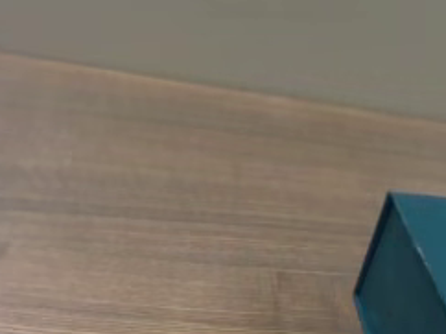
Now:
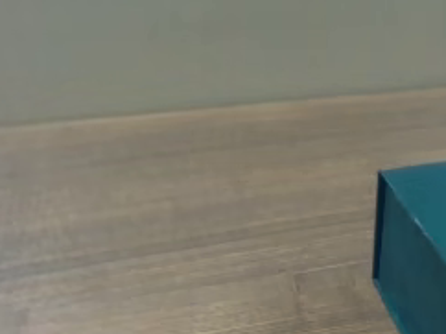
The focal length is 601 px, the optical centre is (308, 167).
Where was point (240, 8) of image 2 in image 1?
out of view
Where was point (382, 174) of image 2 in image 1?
[391, 195]
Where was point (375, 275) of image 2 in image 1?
[356, 291]
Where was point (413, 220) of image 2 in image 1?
[415, 248]
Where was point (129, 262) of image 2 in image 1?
[117, 221]
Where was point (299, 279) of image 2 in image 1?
[282, 277]
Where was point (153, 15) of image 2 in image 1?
out of view
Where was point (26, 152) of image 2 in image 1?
[32, 85]
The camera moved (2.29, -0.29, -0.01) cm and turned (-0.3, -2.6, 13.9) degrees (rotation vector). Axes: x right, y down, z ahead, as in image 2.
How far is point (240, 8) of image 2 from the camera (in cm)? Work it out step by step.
Match in image 1: out of view, so can't triangulate
Depth by eye ≈ 58.2 cm
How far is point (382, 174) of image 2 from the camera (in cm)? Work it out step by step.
Match in image 1: (391, 195)
Lens distortion: small
Corrected for the turn = (391, 195) rotated by (0.3, 2.6, -13.9) degrees = (423, 168)
Parallax in x = 423 - 382 = 41 px
Pixels from centre = 423 - 308 = 115 px
Depth = (focal length * move right - pixels from centre * move ahead) / parallax = (601 * 2.29 - 115 * (-0.01)) / 41 = (1376.29 - (-1.15)) / 41 = 1377.44 / 41 = 33.6 cm
